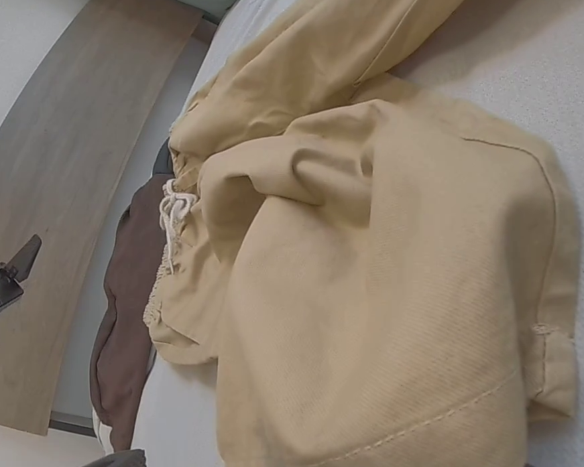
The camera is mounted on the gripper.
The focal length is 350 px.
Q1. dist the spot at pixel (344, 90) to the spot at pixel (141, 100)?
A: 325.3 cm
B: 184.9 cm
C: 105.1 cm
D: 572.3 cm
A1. C: 105.1 cm

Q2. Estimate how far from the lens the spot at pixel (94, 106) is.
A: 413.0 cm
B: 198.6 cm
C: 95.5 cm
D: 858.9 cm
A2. C: 95.5 cm

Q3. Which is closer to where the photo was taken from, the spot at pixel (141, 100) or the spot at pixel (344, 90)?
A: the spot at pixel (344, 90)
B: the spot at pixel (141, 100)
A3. A: the spot at pixel (344, 90)

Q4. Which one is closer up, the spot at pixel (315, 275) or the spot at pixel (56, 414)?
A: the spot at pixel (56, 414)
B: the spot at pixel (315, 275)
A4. B: the spot at pixel (315, 275)

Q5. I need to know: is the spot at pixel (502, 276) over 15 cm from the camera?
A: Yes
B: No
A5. B: No

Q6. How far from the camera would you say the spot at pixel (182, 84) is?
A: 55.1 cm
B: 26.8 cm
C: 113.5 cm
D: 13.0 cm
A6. C: 113.5 cm

